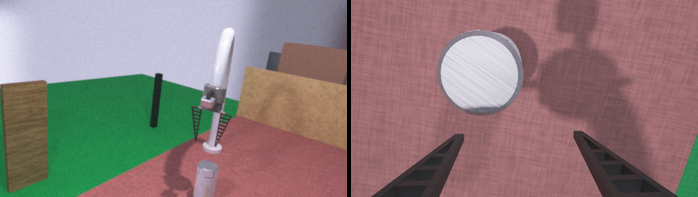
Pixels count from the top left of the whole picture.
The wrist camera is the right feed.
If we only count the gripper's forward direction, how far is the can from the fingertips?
Approximately 58 mm

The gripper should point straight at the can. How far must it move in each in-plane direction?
28 mm to the left, 27 mm up

